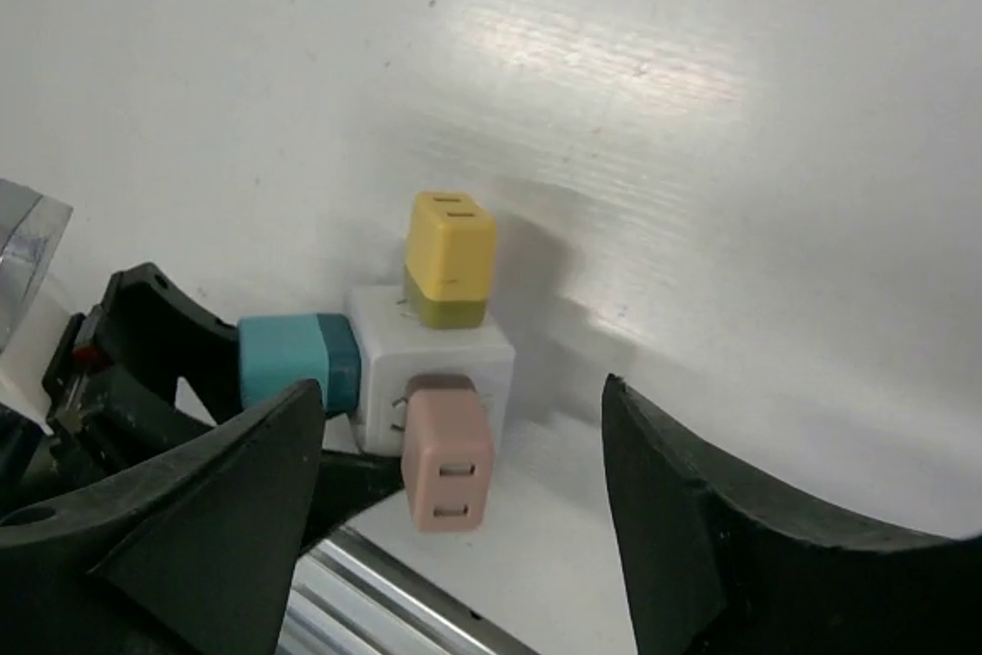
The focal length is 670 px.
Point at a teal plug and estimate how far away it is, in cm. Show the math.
Pixel: (285, 350)
Edges: (239, 363), (358, 363)
Span in pixels = 358 − 239 = 119 px
True span ≈ 4.4 cm
Distance from the camera = focal length × true span / span in pixels = 670 × 4.4 / 119 = 24.8 cm
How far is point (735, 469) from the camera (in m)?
0.094
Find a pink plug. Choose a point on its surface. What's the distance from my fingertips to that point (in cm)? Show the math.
Where the fingertips would meet: pixel (458, 397), depth ≈ 14.9 cm
Pink plug: pixel (447, 461), depth ≈ 22.2 cm
Ahead = object depth − fingertip depth = 22.2 − 14.9 = 7.3 cm
Right of the fingertips ≈ -0.6 cm
Down from the fingertips ≈ 3.0 cm
Total distance = √(ahead² + right² + down²) = √(7.3² + (-0.6)² + 3.0²) = 7.9 cm
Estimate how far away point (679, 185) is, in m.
0.274
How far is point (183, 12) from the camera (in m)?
0.386
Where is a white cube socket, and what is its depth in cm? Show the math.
Pixel: (403, 350)
Edges: (362, 371), (512, 366)
Span in pixels = √((512 − 362)² + (371 − 366)²) = 150 px
True span ≈ 5.7 cm
Distance from the camera = focal length × true span / span in pixels = 670 × 5.7 / 150 = 25.5 cm
